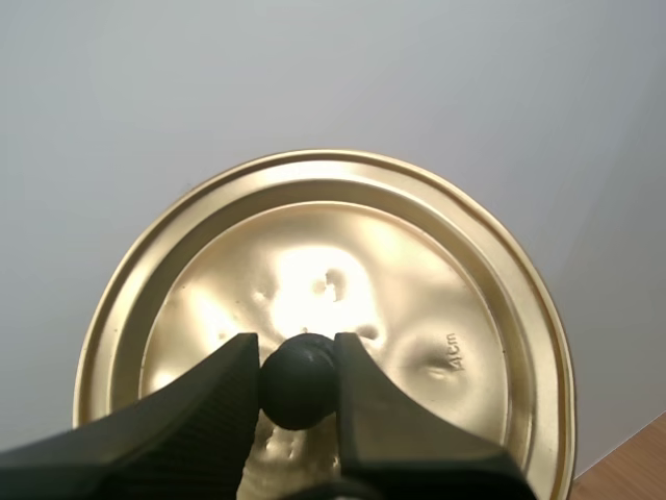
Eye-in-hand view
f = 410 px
The distance from the surface at [606, 20] to the surface at [106, 119] is five hundred twenty-one millimetres.
The estimated depth of the surface at [539, 250] from the camera is four hundred forty-nine millimetres.
The camera depth at the surface at [136, 206] is four hundred one millimetres.
Along the camera's viewing axis, the surface at [606, 20] is four hundred twenty-six millimetres out.
The depth of the surface at [447, 42] is four hundred thirteen millimetres.
